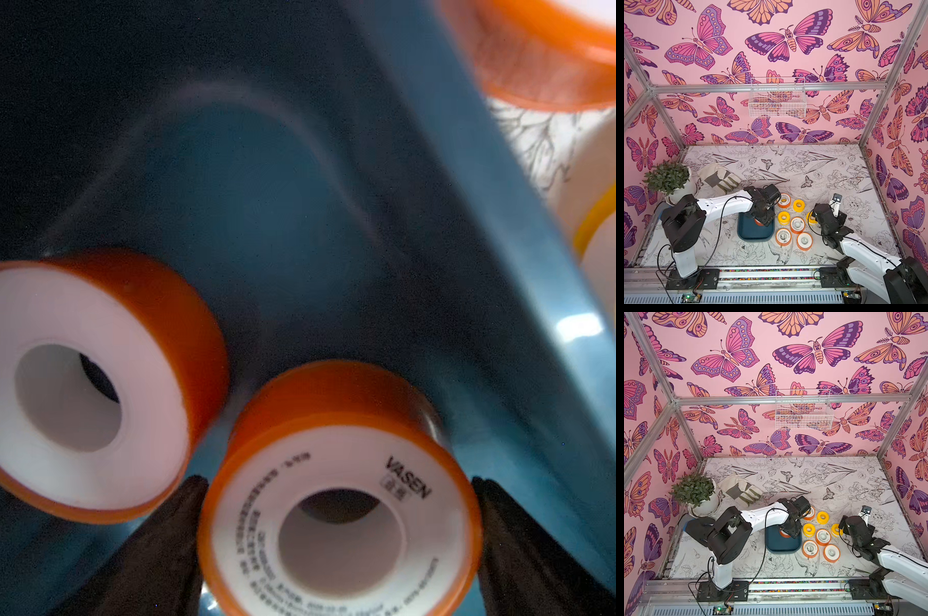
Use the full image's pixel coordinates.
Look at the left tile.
<question>what's the in-plane offset to the orange white-faced spool near (335,463) from the tool tip's line</question>
<answer>The offset is 0.2cm to the left and 2.5cm up.</answer>
